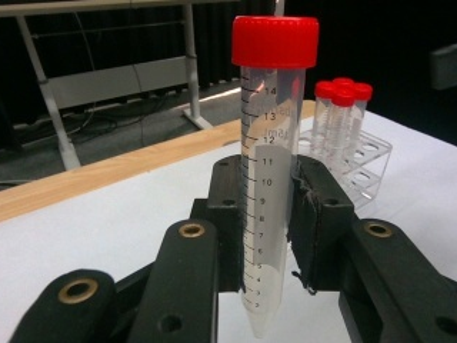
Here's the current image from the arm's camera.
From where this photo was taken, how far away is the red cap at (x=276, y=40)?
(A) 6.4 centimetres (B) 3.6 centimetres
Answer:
(A)
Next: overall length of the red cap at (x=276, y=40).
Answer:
1.9 centimetres
